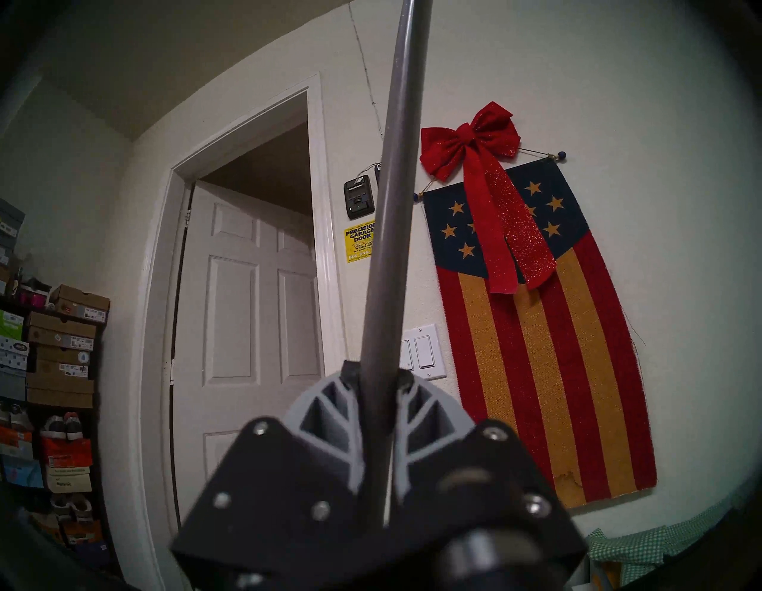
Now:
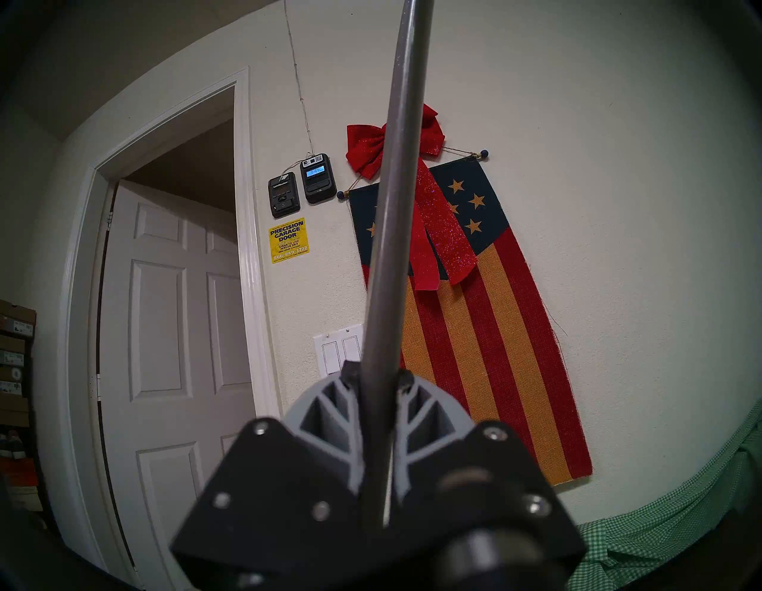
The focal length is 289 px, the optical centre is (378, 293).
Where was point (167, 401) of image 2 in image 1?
[237, 388]
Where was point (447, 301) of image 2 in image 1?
[523, 305]
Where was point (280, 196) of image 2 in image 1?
[356, 198]
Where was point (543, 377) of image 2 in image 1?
[620, 388]
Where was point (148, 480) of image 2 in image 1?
[212, 463]
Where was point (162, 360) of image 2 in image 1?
[235, 349]
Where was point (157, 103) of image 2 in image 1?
[229, 107]
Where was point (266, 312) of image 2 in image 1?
[339, 308]
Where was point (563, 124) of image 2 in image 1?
[638, 130]
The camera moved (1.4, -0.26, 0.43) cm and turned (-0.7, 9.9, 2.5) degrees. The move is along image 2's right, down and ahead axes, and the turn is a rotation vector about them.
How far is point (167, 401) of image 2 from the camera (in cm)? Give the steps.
Same point in image 1: (237, 388)
Lens distortion: too large to triangulate
Depth by eye ≈ 20.5 cm
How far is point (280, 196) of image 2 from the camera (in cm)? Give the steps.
Same point in image 1: (356, 198)
Lens distortion: small
Without the rotation = (356, 198) rotated by (0.7, -9.9, -2.5) degrees = (300, 193)
Shift in x = 300 - 280 = 20 px
Pixels from centre = 300 - 378 = -78 px
Depth = (focal length · move right - pixels from centre · move ahead) / shift = (289 · 1.4 - (-78) · 0.43) / 20 = (404.6 - (-33.54)) / 20 = 438.14 / 20 = 21.9 cm
